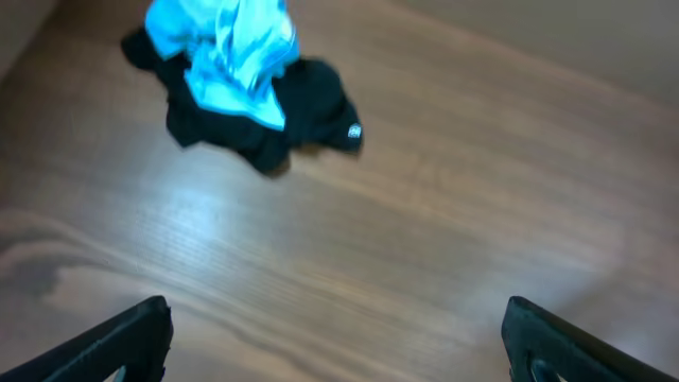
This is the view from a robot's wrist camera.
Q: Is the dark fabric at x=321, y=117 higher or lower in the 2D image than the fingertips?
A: Higher
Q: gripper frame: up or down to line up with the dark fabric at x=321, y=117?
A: Down
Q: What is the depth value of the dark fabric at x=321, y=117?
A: About 51.3 centimetres
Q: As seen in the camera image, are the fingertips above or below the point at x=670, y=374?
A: Above
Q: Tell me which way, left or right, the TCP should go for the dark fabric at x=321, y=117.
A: Left
